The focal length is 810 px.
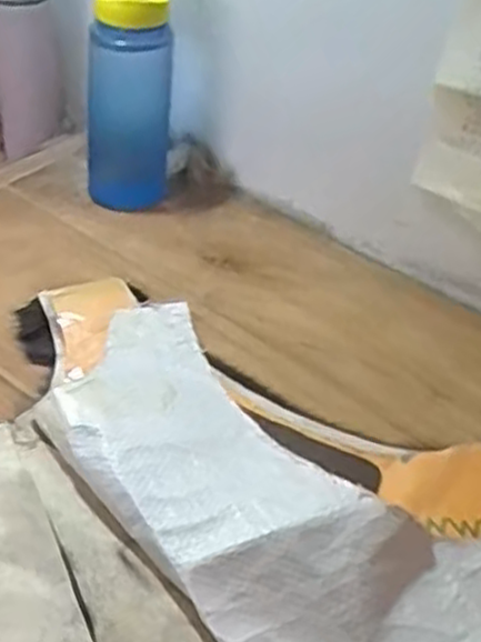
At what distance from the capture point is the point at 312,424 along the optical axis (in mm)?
626

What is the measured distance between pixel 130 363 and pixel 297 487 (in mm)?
172

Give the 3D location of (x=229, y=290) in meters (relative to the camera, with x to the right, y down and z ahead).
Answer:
(-0.011, -0.028, 0.751)

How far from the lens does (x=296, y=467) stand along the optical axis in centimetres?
55.4

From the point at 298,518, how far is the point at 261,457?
2.59 inches

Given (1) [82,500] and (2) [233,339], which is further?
(2) [233,339]

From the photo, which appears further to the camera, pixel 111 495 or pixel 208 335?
pixel 208 335

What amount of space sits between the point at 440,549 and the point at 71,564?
23.8 cm

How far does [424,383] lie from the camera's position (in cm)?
68.4

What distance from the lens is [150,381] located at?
61.5 cm

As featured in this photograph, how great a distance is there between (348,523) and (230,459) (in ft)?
0.304

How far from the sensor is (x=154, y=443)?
1.829 feet

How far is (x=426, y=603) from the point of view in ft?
1.667

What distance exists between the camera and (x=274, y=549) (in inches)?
19.54

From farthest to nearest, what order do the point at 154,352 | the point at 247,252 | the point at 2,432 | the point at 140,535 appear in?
1. the point at 247,252
2. the point at 154,352
3. the point at 2,432
4. the point at 140,535

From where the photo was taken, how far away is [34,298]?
2.219ft

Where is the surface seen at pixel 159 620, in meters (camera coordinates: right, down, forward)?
(-0.048, 0.178, 0.475)

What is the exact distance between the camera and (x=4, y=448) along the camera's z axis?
1.863ft

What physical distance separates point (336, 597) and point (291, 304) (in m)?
0.305

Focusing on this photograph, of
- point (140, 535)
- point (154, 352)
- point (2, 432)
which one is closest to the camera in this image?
point (140, 535)

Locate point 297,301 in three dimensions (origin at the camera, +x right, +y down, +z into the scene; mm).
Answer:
(51, -17, 742)

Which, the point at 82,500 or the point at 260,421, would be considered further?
the point at 260,421

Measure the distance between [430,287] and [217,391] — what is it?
0.255 m
